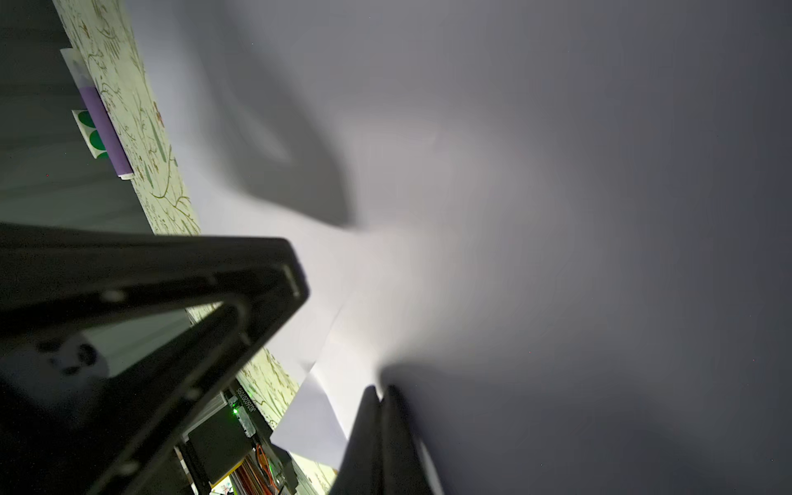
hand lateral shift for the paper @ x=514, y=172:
right 2cm
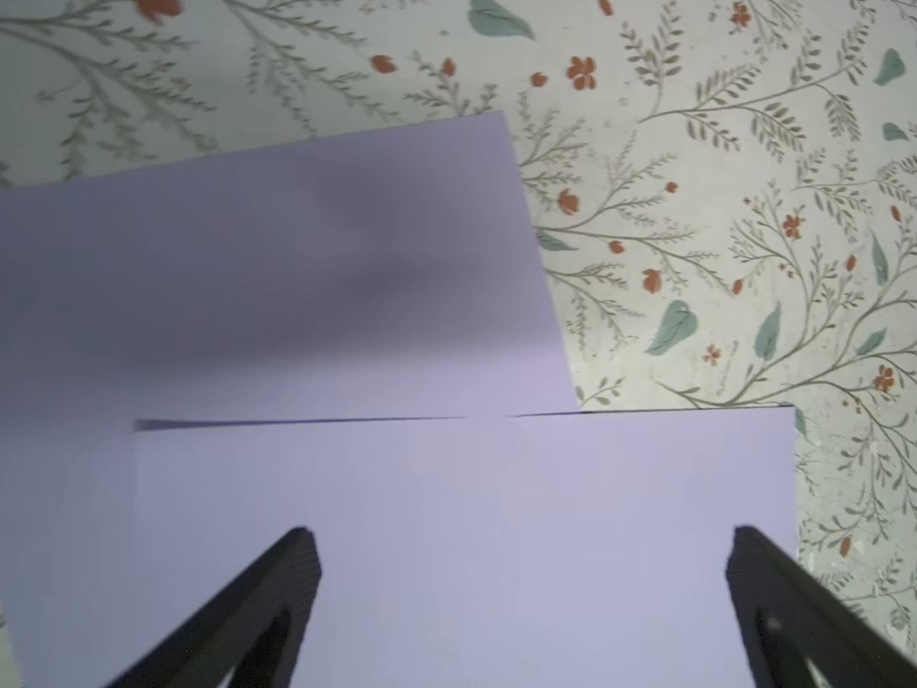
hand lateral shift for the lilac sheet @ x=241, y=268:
left 11cm
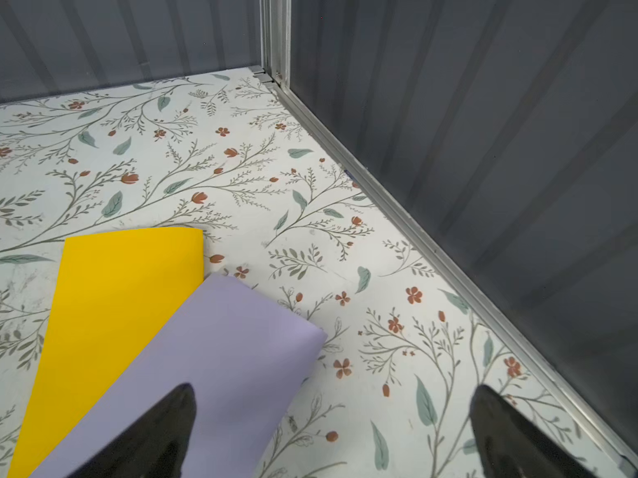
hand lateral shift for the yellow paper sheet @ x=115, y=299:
left 17cm
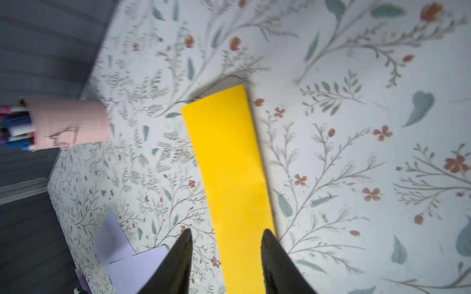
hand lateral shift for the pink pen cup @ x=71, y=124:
left 31cm
